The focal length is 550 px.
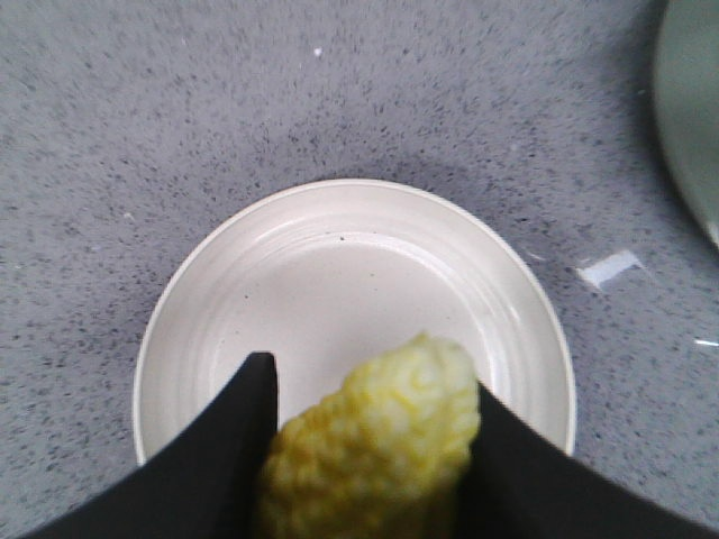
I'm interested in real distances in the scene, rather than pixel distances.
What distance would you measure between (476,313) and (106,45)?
0.236 m

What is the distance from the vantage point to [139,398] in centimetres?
24.2

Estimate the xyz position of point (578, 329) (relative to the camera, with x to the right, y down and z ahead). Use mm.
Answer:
(114, 41, 274)

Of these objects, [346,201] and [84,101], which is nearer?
[346,201]

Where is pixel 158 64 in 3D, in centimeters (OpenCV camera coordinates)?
(-9.8, -9.6, 29.5)

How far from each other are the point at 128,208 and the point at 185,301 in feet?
0.209

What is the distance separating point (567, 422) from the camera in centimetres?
24.7

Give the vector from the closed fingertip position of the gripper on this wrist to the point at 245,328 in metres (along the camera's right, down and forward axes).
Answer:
(-0.048, 0.009, 0.144)

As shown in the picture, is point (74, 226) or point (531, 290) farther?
point (74, 226)

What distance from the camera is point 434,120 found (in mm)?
291

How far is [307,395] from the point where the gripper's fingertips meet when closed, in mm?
146

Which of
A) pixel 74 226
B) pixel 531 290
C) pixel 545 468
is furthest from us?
pixel 74 226

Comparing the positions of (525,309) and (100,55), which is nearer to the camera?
(525,309)

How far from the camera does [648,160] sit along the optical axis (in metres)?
0.289

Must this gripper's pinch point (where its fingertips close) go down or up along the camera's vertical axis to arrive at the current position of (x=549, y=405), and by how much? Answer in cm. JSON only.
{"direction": "down", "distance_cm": 4.2}

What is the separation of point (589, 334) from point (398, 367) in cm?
21.9

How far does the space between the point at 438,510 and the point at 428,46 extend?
27.4 centimetres

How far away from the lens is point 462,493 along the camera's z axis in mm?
68

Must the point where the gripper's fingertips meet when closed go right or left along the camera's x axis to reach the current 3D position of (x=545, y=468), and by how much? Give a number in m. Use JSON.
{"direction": "right", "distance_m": 0.026}

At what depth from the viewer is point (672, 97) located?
26.9 cm

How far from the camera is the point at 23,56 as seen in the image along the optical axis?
0.295 metres

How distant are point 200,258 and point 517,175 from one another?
0.536 feet

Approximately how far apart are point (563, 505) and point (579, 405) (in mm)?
226

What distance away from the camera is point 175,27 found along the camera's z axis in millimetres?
298

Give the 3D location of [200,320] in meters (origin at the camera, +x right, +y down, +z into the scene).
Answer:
(-0.068, 0.035, 0.259)

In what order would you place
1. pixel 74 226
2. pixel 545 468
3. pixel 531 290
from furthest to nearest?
pixel 74 226
pixel 531 290
pixel 545 468

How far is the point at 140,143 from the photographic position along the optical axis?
0.943 ft
